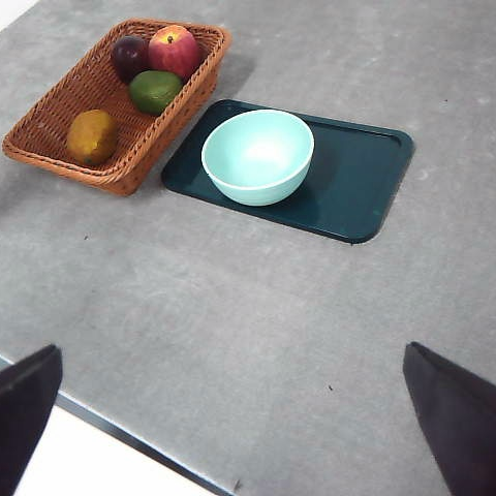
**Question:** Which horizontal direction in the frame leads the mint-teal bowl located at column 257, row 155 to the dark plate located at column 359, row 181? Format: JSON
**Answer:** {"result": "right"}

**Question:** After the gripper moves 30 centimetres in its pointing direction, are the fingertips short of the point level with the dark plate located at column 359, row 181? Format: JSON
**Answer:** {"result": true}

